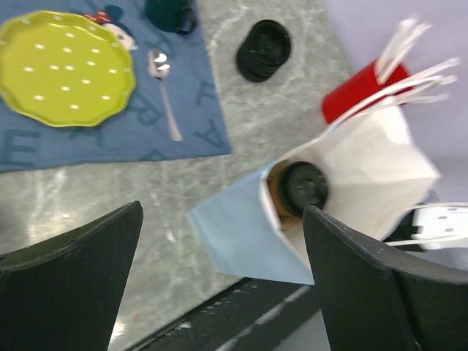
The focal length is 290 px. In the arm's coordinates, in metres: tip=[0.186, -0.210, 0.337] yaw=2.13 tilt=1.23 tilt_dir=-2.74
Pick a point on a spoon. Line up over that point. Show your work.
Spoon: at (158, 62)
Where the gripper would land: (141, 248)
Gap right in the picture ≈ -0.010 m, after correcting for the viewing angle (in raw pixels, the point is right of the landing spot)
Gap up in the picture ≈ 0.314 m
Picture right, in the arm's axes = (cos(yaw), sin(yaw)) = (cos(2.13), sin(2.13)) = (-0.531, 0.848)
Picture up, in the arm's axes = (-sin(yaw), cos(yaw)) = (-0.848, -0.531)
Move = gap right × picture right + gap up × picture up = -0.010 × (-0.531, 0.848) + 0.314 × (-0.848, -0.531) = (-0.261, -0.175) m
New position = tip + move = (0.186, -0.210) + (-0.261, -0.175) = (-0.075, -0.385) m
Length of the move = √((-0.261)² + (-0.175)²) = 0.314 m
Lined up before the move (within 0.02 m)? 0.314 ≥ 0.02, so no
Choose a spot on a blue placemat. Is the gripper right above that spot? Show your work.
Blue placemat: at (134, 134)
Where the gripper would land: (141, 248)
Gap right in the picture ≈ -0.031 m
Gap up in the picture ≈ 0.178 m
Picture right, in the arm's axes = (cos(yaw), sin(yaw)) = (cos(2.13), sin(2.13)) = (-0.531, 0.848)
Picture up, in the arm's axes = (-sin(yaw), cos(yaw)) = (-0.848, -0.531)
Move = gap right × picture right + gap up × picture up = -0.031 × (-0.531, 0.848) + 0.178 × (-0.848, -0.531) = (-0.134, -0.121) m
New position = tip + move = (0.186, -0.210) + (-0.134, -0.121) = (0.052, -0.331) m
Length of the move = √((-0.134)² + (-0.121)²) = 0.181 m
Lined up (within 0.02 m)? 0.181 ≥ 0.02, so no
